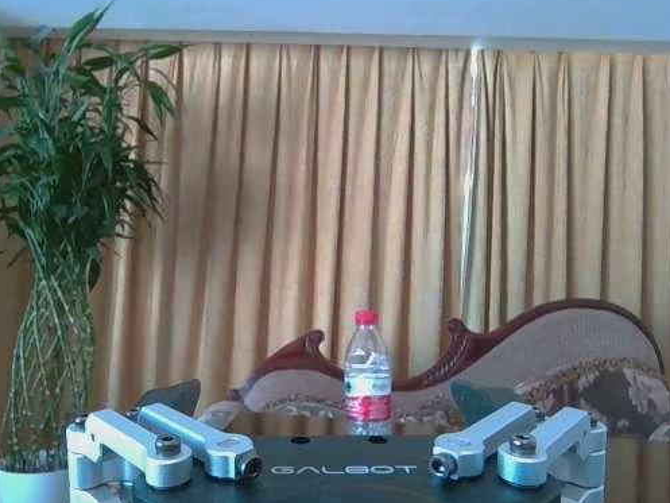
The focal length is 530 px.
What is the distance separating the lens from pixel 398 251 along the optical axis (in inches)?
106.03

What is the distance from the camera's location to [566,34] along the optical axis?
2495mm

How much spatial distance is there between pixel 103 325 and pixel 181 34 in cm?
154.3

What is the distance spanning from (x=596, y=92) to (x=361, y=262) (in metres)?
1.497

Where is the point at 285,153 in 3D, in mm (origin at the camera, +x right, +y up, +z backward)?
(-262, 511, -2765)

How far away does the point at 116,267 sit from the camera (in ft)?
8.797

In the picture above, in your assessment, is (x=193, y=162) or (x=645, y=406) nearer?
(x=645, y=406)

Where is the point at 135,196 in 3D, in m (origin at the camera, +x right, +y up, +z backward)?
(-0.931, 0.258, -2.422)

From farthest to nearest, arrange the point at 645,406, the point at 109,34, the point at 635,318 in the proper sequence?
the point at 109,34 → the point at 635,318 → the point at 645,406

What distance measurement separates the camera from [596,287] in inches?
106.65

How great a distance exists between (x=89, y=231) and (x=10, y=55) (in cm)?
73.4

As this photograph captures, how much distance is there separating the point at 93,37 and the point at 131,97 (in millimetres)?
341

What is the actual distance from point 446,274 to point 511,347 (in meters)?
0.645

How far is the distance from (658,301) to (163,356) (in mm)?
2497

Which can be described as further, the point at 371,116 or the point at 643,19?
the point at 371,116

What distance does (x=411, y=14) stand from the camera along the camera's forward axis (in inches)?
92.11

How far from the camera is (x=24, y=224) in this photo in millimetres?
1961

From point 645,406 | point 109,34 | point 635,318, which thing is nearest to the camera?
point 645,406

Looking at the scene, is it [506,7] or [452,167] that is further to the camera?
[452,167]

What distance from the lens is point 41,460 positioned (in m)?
1.919

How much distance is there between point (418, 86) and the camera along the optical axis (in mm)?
2788

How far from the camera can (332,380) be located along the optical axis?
209.4 centimetres

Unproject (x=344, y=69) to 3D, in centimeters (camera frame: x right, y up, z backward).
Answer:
(4.6, 94.9, -280.0)
